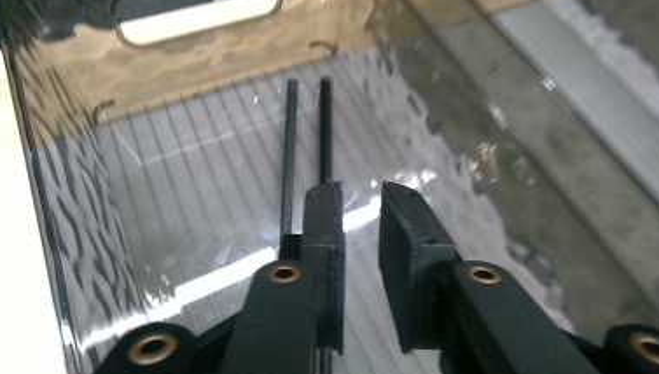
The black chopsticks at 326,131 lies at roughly 0.216 m from the camera.
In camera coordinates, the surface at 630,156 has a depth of 0.236 m.
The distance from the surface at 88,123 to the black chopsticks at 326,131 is 0.127 m.
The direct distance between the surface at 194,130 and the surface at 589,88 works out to 0.260 m.
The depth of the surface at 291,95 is 0.226 m.
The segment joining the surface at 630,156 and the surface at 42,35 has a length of 0.326 m.
